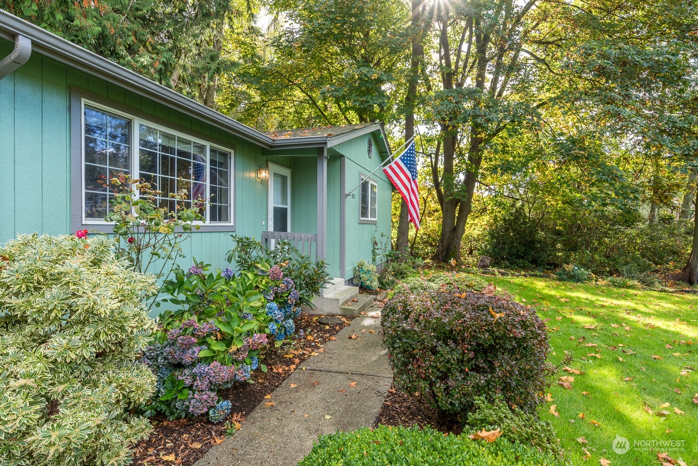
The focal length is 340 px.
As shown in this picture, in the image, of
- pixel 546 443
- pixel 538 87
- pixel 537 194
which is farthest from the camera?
pixel 537 194

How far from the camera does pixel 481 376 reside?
2260mm

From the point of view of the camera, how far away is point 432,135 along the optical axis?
1534cm

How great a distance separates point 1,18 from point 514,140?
13612 millimetres

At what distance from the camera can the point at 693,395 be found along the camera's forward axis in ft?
10.9

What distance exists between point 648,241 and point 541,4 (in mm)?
9112

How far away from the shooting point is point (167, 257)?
4102 mm

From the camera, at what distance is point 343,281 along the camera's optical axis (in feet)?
22.2

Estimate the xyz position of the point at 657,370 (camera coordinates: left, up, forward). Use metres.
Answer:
(-3.49, -1.56, 3.90)

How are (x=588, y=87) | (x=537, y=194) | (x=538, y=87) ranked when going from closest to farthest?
(x=588, y=87), (x=538, y=87), (x=537, y=194)

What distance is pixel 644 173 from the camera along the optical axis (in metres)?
12.6

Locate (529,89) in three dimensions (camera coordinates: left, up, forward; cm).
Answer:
(-579, 460, 1103)

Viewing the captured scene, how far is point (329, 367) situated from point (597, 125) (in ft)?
32.9

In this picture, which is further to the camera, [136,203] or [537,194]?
[537,194]

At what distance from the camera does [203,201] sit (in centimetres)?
408

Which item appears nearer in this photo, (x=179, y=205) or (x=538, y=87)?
(x=179, y=205)

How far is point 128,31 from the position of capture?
8.45 metres

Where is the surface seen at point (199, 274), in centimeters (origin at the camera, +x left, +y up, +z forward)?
(152, -42, 349)

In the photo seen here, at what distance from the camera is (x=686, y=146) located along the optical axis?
8.17 meters

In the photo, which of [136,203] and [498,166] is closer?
[136,203]

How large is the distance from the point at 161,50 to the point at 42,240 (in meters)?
9.10

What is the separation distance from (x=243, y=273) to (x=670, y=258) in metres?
14.9

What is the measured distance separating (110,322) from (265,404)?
4.95ft
